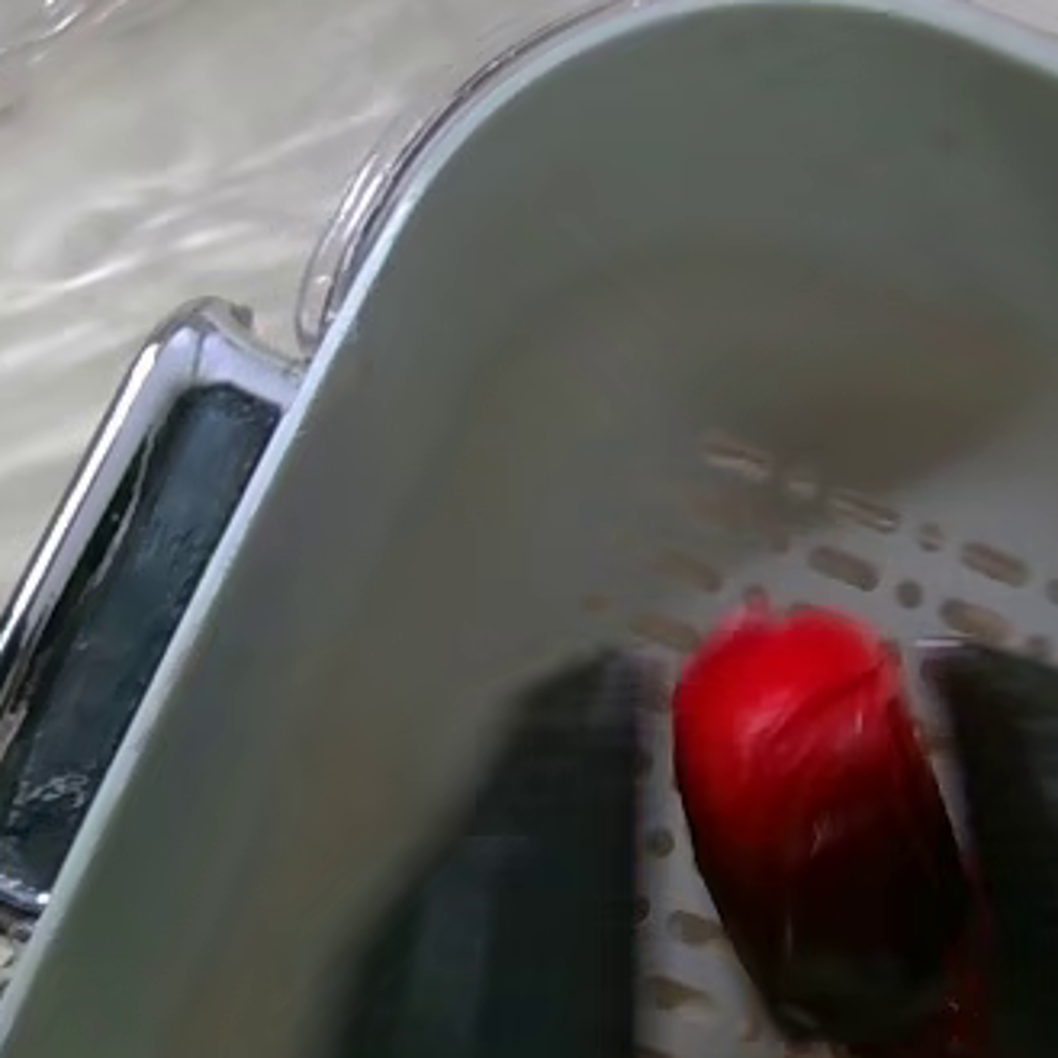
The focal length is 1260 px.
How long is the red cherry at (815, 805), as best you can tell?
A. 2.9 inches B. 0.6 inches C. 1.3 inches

C. 1.3 inches

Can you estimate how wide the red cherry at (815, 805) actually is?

0.7 inches.

